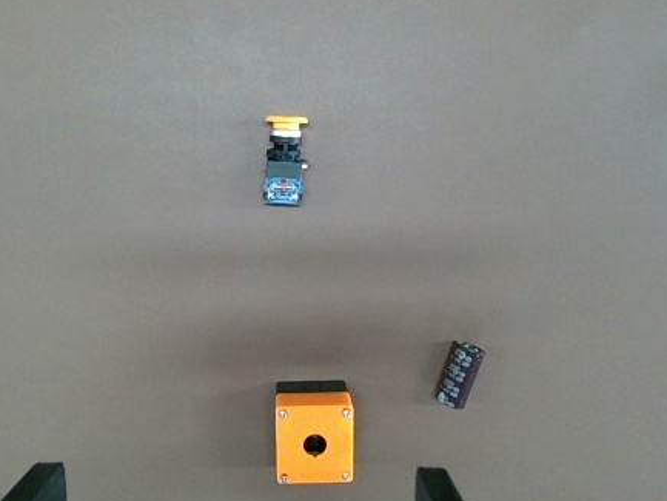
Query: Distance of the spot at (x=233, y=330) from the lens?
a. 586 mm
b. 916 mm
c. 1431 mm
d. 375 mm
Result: a
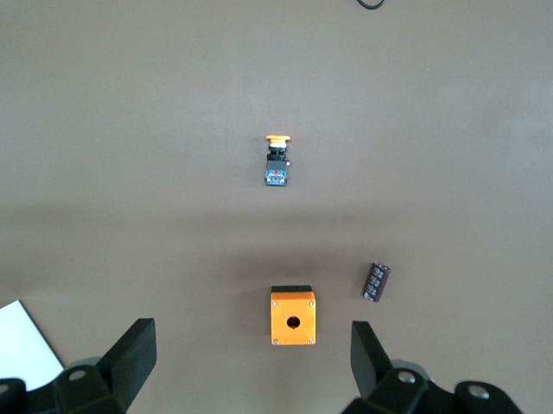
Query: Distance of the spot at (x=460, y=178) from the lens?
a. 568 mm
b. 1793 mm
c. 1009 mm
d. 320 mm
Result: a
